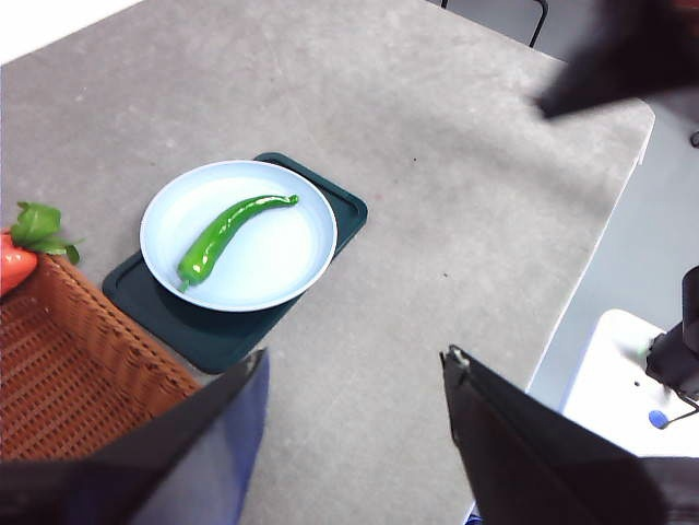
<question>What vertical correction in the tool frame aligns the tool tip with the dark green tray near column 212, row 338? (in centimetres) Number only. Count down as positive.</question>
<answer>16.0</answer>
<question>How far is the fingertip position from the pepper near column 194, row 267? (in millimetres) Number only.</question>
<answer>394</answer>
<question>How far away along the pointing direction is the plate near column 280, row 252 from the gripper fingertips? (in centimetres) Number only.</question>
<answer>39.4</answer>
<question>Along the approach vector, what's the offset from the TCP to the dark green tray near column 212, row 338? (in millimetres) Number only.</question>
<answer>301</answer>
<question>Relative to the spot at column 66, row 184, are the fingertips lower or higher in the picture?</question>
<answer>lower</answer>
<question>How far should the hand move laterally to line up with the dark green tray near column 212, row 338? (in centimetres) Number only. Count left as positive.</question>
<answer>13.8</answer>
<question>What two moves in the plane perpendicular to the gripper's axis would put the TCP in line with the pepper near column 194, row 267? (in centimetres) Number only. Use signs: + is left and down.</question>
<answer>[16.1, 10.4]</answer>
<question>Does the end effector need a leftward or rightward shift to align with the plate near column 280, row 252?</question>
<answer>left</answer>
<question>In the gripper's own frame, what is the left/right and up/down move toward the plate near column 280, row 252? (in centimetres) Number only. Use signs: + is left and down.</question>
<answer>[8.4, 10.6]</answer>
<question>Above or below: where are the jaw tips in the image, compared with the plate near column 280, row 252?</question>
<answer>below</answer>
